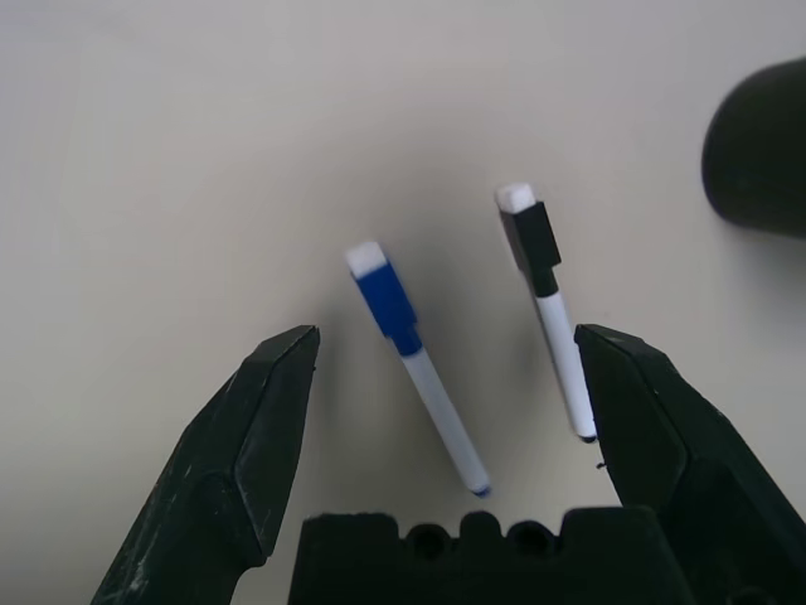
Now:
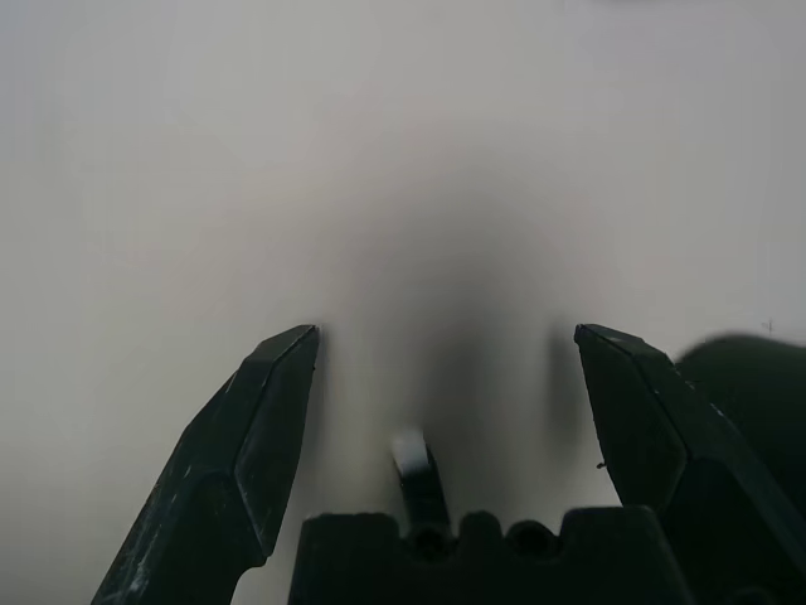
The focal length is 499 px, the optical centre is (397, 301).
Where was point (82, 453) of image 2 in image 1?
[234, 253]
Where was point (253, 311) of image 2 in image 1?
[360, 102]
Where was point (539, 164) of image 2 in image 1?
out of view
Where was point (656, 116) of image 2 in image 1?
out of view
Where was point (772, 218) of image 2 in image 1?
out of view
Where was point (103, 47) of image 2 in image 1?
out of view
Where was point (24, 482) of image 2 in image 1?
[191, 286]
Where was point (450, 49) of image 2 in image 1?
out of view
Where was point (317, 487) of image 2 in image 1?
[432, 263]
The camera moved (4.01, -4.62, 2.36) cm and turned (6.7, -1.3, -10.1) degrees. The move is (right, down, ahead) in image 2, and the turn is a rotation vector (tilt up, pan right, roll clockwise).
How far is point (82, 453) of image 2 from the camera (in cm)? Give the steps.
In image 1: (234, 253)
Lens distortion: small
Corrected for the turn = (234, 253) rotated by (-6.7, 1.3, 10.1) degrees = (253, 285)
Disparity in x = 253 − 82 = 171 px
Pixels from centre = 253 − 397 = -144 px
Depth = (focal length × move right − pixels from centre × move ahead) ÷ disparity = (499 × 4.01 − (-144) × 2.36) ÷ 171 = (2000.99 − (-339.84)) ÷ 171 = 2340.83 ÷ 171 = 13.7 cm
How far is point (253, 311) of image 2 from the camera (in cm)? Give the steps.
In image 1: (360, 102)
Lens distortion: small
Corrected for the turn = (360, 102) rotated by (-6.7, 1.3, 10.1) degrees = (402, 164)
Disparity in x = 402 − 253 = 149 px
Pixels from centre = 402 − 397 = 5 px
Depth = (focal length × move right − pixels from centre × move ahead) ÷ disparity = (499 × 4.01 − 5 × 2.36) ÷ 149 = (2000.99 − 11.8) ÷ 149 = 1989.19 ÷ 149 = 13.4 cm
